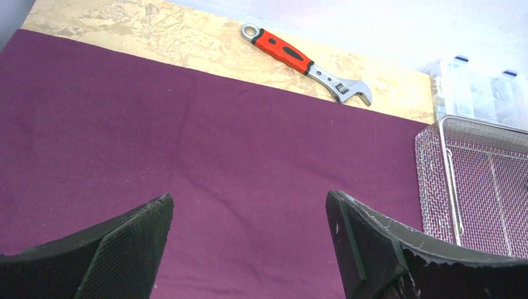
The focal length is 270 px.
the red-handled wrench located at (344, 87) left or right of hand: Right
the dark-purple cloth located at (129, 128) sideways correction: 18.0 centimeters to the left
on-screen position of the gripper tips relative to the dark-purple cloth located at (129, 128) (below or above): Below
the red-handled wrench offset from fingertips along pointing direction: 30.4 centimeters
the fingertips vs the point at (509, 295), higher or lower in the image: Higher
